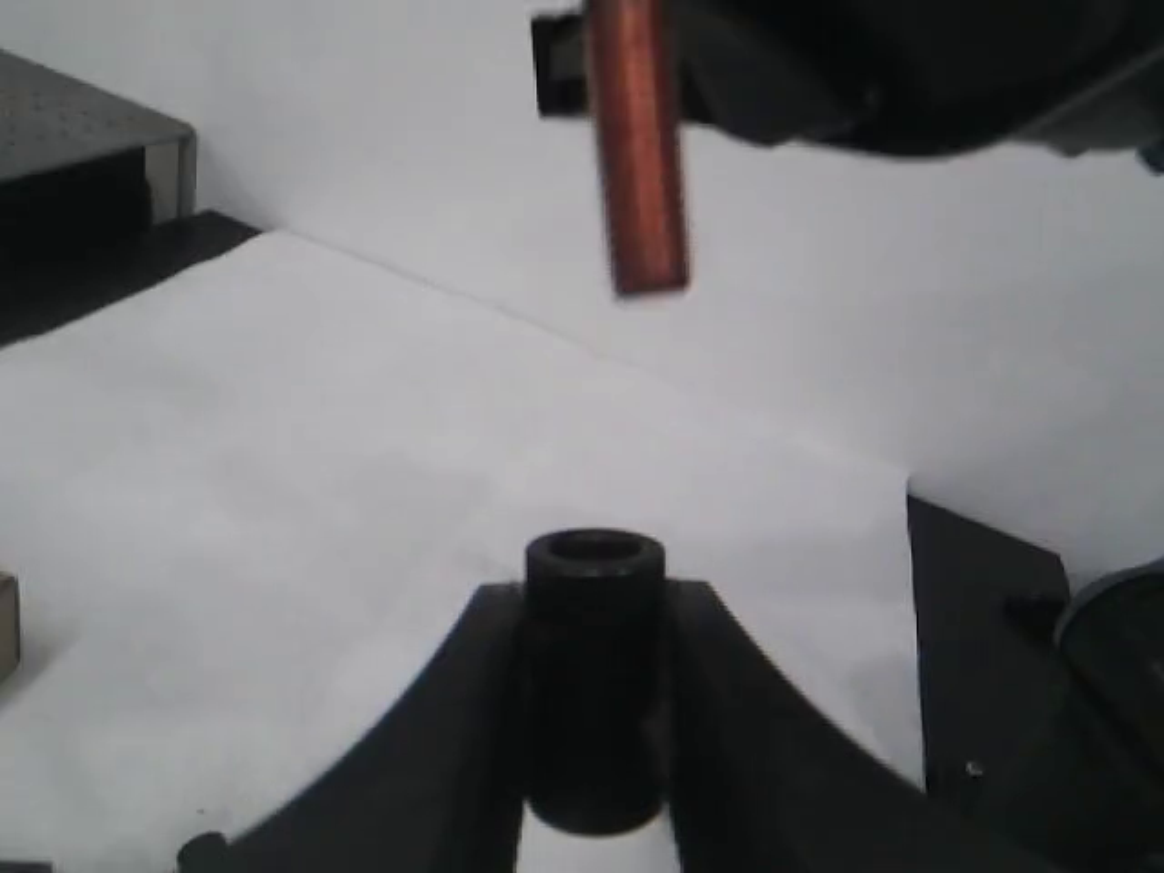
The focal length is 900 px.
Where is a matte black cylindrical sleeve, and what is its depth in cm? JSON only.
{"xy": [593, 702], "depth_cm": 10.4}
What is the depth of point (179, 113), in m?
0.72
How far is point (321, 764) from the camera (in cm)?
37.8
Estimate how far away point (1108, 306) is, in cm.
57.7
